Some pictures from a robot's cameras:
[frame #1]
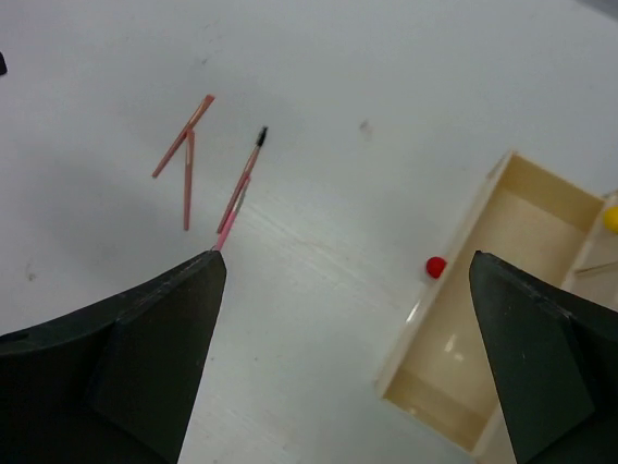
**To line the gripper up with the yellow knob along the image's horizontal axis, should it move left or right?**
right

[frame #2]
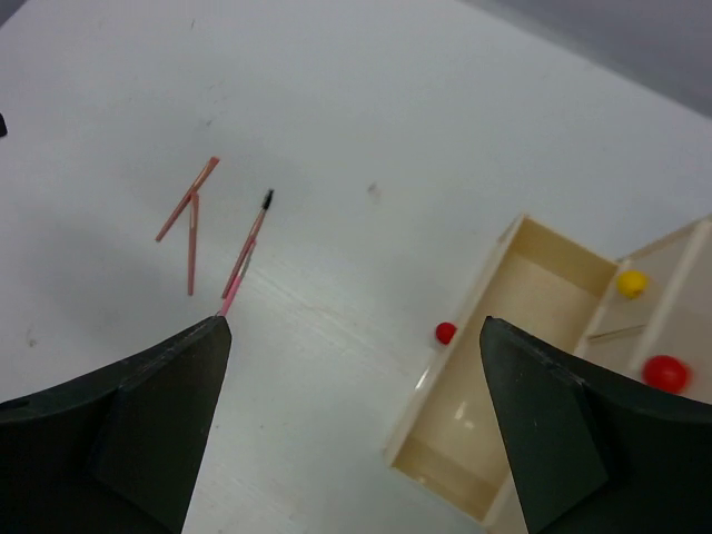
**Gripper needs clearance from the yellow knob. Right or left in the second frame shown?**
left

